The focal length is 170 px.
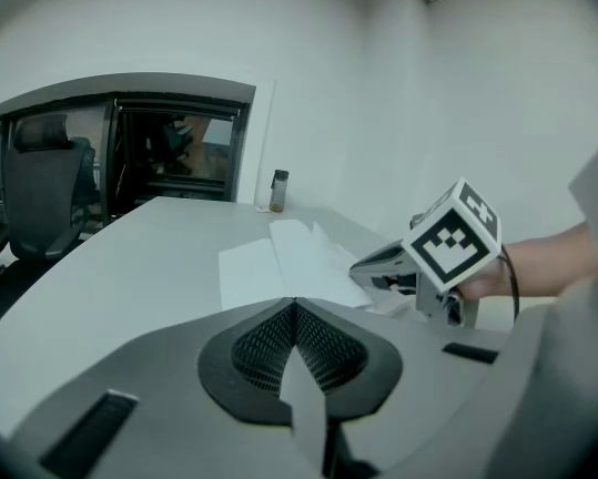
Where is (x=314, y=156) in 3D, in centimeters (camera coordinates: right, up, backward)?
(9.3, 47.5, -89.1)

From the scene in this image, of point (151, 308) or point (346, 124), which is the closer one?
point (151, 308)

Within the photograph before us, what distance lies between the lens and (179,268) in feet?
0.90

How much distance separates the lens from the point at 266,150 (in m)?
0.79

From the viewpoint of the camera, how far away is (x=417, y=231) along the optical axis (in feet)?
0.44

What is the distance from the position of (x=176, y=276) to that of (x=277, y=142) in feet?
2.62

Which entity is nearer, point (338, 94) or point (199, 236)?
point (199, 236)

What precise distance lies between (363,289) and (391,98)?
3.052 feet

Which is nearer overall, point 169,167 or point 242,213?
point 242,213

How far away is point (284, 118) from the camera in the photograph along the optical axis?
747 mm

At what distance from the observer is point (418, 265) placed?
0.15m

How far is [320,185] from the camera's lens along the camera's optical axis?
0.97 metres

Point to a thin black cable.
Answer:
(513,277)

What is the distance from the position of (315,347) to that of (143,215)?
0.65m

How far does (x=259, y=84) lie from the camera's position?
24.22 inches

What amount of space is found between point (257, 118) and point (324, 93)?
0.43m

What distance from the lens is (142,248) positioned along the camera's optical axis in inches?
11.31

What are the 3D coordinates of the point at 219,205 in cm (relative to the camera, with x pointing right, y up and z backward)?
(-36.7, 15.1, -71.0)
